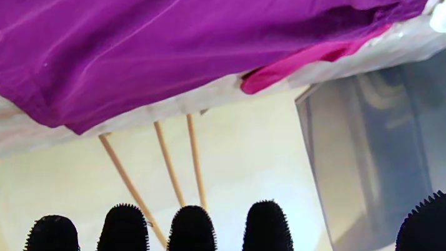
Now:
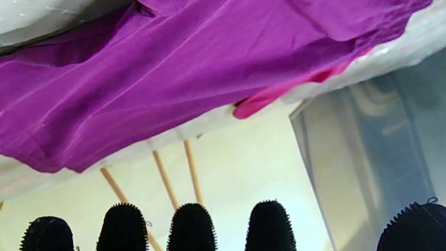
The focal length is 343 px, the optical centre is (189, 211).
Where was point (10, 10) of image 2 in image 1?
out of view
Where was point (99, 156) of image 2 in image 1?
[100, 116]
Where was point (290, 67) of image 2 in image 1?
[307, 33]
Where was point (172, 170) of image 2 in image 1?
[173, 146]
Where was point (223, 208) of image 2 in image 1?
[222, 187]
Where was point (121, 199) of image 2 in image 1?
[120, 173]
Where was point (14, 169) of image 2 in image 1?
[10, 119]
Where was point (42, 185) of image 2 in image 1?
[38, 145]
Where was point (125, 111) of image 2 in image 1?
[132, 62]
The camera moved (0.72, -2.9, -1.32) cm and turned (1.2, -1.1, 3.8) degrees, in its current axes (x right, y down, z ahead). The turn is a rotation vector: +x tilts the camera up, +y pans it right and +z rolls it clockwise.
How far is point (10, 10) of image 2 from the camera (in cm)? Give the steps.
Match in image 1: out of view, so can't triangulate
Estimated depth ≈ 14.9 cm
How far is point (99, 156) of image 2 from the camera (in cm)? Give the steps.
Match in image 1: (100, 116)
Lens distortion: small
With the camera's turn undone = (100, 116) rotated by (-1.2, 1.1, -3.8) degrees = (102, 130)
Parallax in y = 130 - 156 = -26 px
Pixels from centre = 130 - 211 = -81 px
Depth = (focal length * move down - pixels from centre * move ahead) / parallax = (343 * (-2.9) - (-81) * (-1.32)) / (-26) = (-994.7 - 106.92) / (-26) = -1101.62 / (-26) = 42.4 cm
